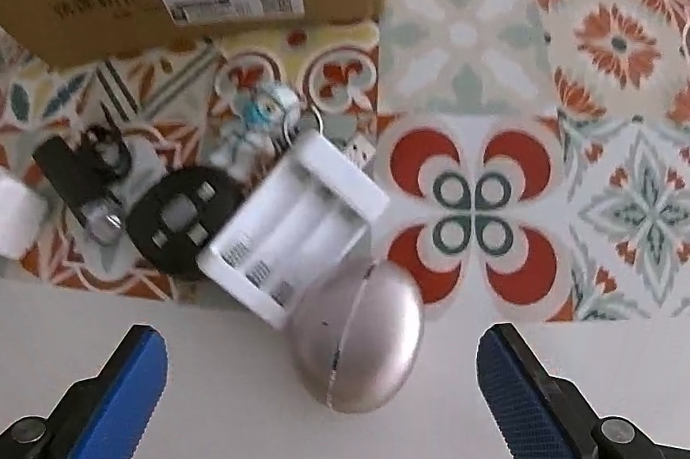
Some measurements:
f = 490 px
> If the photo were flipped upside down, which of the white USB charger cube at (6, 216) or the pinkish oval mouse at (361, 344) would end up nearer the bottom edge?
The white USB charger cube.
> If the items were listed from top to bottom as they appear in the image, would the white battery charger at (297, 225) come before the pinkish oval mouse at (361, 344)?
Yes.
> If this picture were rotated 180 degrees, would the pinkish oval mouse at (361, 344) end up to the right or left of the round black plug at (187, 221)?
Left.
